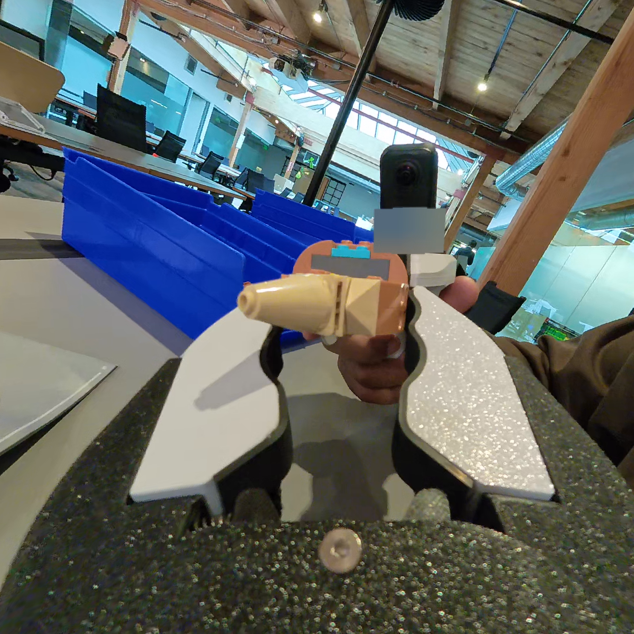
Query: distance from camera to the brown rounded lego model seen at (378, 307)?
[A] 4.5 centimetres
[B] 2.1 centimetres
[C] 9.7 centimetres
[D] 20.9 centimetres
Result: [C]
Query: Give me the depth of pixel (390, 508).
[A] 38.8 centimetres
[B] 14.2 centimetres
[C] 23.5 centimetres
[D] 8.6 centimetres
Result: [C]
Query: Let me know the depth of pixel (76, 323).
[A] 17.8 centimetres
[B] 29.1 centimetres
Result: [B]
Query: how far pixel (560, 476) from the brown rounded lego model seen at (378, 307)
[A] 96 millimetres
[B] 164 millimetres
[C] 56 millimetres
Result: [C]
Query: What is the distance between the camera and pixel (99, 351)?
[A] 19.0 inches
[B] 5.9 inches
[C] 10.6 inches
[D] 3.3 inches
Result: [C]
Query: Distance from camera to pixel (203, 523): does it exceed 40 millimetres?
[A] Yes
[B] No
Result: [A]
